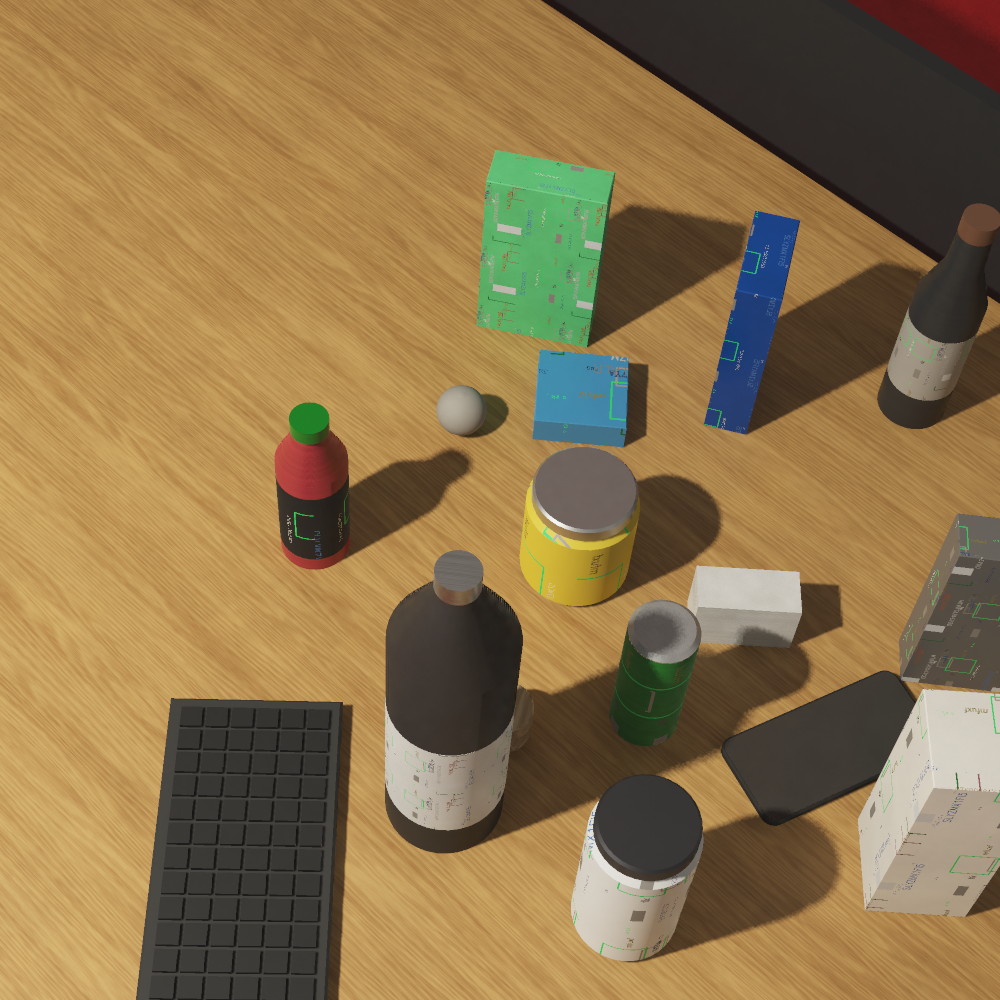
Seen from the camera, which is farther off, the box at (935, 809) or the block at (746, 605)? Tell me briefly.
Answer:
I think the block.
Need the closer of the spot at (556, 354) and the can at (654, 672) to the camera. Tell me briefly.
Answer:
The can at (654, 672) is nearer.
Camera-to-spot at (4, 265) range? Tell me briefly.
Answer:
It's 1.61 m away.
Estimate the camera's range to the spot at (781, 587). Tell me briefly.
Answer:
It's 1.39 m away.
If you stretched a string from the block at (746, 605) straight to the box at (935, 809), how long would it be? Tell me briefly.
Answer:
approx 0.27 m
